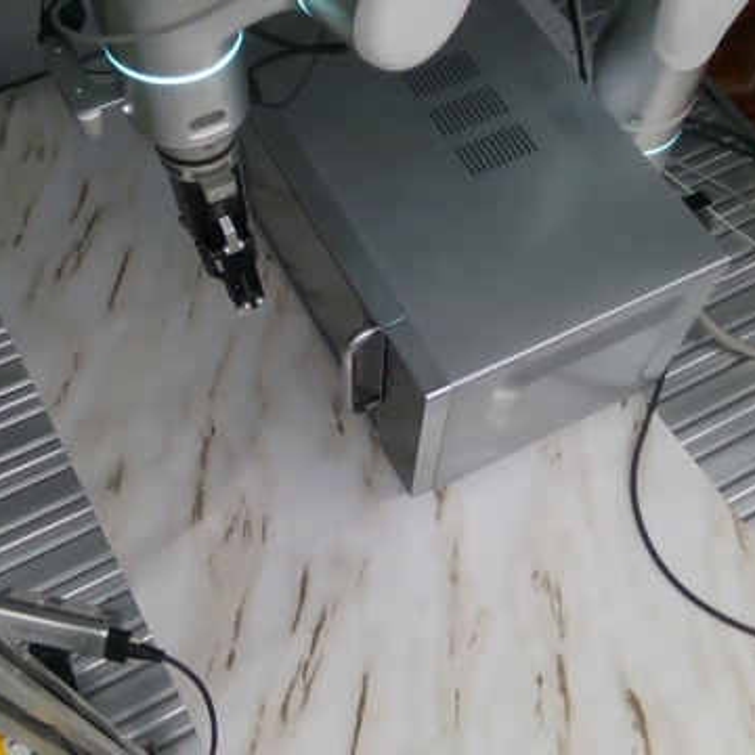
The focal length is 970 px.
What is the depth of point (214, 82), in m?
0.70
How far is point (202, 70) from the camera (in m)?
0.68
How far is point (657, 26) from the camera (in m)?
0.92
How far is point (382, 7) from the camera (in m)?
0.61
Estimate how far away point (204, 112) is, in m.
0.71
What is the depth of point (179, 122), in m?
0.72
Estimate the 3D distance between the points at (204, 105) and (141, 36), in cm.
7.8
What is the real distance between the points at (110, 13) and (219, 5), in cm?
7.1
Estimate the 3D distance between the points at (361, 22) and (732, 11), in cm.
48.0
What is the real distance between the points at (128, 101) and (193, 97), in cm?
5.5
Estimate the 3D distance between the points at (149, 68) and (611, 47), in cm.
52.5
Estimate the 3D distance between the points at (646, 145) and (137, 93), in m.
0.60
